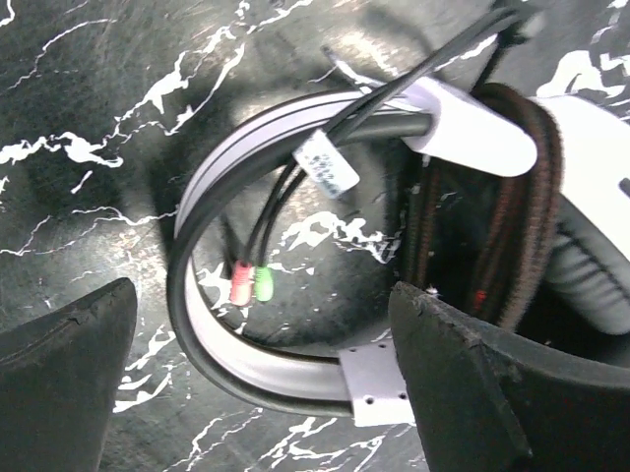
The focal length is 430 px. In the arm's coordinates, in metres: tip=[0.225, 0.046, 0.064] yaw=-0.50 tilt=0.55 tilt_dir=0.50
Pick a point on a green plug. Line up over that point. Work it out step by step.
Green plug: at (262, 270)
Where the gripper would land: (227, 235)
Gap right in the picture ≈ 0.013 m
Gap up in the picture ≈ -0.015 m
Picture right, in the arm's axes = (cos(yaw), sin(yaw)) = (cos(-0.50), sin(-0.50)) = (0.878, -0.479)
Picture up, in the arm's axes = (-sin(yaw), cos(yaw)) = (0.479, 0.878)
Move = gap right * picture right + gap up * picture up = 0.013 * (0.878, -0.479) + (-0.015) * (0.479, 0.878) = (0.004, -0.019) m
Goal = tip + move = (0.225, 0.046) + (0.004, -0.019) = (0.229, 0.027) m
Length of the move = sqrt(0.004^2 + (-0.019)^2) = 0.019 m
Lined up to begin with (within 0.02 m)? 0.019 < 0.02, so yes
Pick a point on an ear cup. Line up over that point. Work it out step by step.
Ear cup: at (593, 277)
Where the gripper would land: (227, 235)
Gap right in the picture ≈ 0.102 m
Gap up in the picture ≈ 0.010 m (measured parallel to the ground, though from here the point appears below the landing spot)
Picture right, in the arm's axes = (cos(yaw), sin(yaw)) = (cos(-0.50), sin(-0.50)) = (0.878, -0.479)
Picture up, in the arm's axes = (-sin(yaw), cos(yaw)) = (0.479, 0.878)
Move = gap right * picture right + gap up * picture up = 0.102 * (0.878, -0.479) + 0.010 * (0.479, 0.878) = (0.094, -0.040) m
Goal = tip + move = (0.225, 0.046) + (0.094, -0.040) = (0.319, 0.006) m
Length of the move = sqrt(0.094^2 + (-0.040)^2) = 0.102 m
Lined up to begin with (within 0.02 m)? 0.102 >= 0.02, so no
